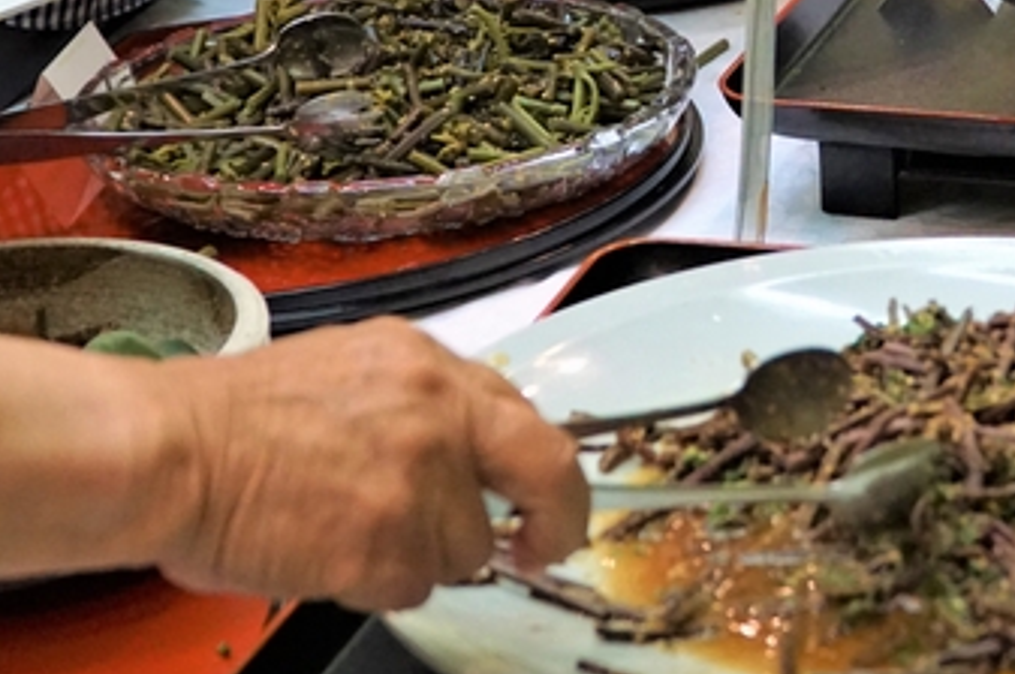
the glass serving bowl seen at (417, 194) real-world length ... 0.27 metres
